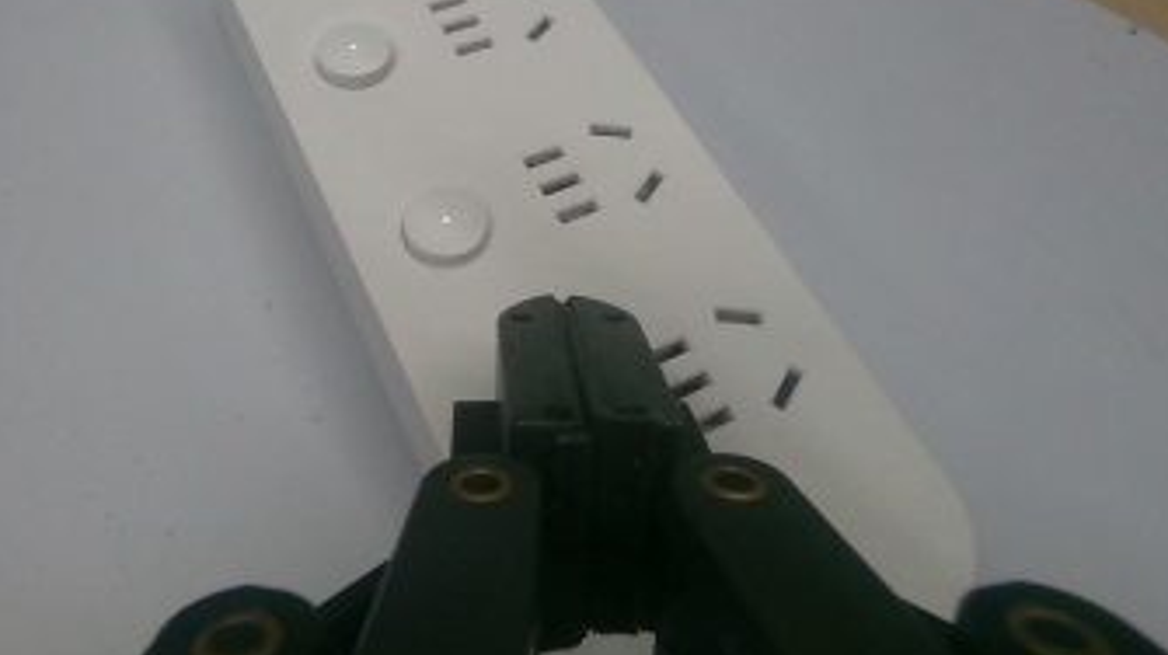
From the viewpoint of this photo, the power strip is 13.3 cm away.
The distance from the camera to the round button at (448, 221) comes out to 12.7 cm.
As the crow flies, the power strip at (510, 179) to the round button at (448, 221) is 1.5 cm.
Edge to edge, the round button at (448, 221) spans 1.4 cm.
